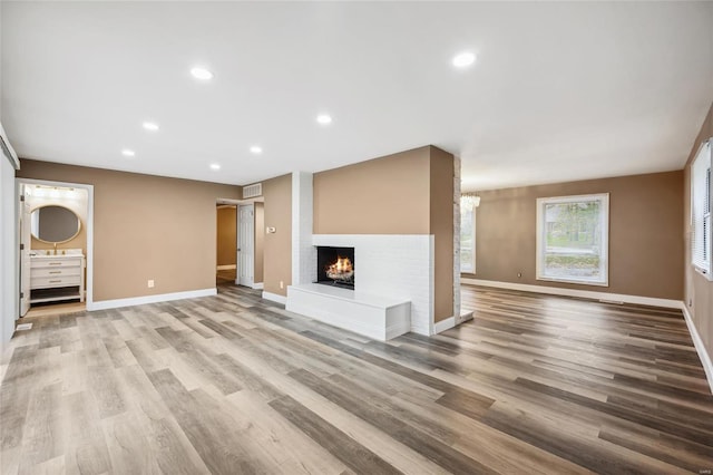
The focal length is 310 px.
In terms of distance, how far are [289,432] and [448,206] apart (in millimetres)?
3414

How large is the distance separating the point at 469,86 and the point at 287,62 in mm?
1394

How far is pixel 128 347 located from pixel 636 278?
833cm

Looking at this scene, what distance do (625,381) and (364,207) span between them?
3.50 metres

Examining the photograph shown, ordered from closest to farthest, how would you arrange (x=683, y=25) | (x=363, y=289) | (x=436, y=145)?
(x=683, y=25)
(x=436, y=145)
(x=363, y=289)

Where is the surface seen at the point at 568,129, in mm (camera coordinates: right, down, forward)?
(2355, -1193, 3453)

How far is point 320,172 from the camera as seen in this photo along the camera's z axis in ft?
18.5

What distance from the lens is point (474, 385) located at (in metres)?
2.69

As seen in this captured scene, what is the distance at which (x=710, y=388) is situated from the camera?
8.61 feet

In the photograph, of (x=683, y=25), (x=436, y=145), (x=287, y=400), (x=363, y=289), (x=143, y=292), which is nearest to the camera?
(x=683, y=25)

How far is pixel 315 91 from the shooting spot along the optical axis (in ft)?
8.41

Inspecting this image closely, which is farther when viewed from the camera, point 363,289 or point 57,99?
point 363,289

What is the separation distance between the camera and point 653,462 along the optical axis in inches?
70.2

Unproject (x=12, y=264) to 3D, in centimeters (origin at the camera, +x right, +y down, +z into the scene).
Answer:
(-434, 34, 393)

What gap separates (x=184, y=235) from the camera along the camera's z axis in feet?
21.0

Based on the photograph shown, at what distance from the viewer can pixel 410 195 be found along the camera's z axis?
4215 mm

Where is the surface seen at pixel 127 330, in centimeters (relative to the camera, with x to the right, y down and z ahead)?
(-313, 127, 425)

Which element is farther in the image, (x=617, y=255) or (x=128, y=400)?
(x=617, y=255)

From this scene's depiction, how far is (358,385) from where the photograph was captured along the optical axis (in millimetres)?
2703

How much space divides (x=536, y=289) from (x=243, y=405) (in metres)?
6.84

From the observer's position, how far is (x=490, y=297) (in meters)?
6.51

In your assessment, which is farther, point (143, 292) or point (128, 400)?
point (143, 292)

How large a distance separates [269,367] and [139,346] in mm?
1779
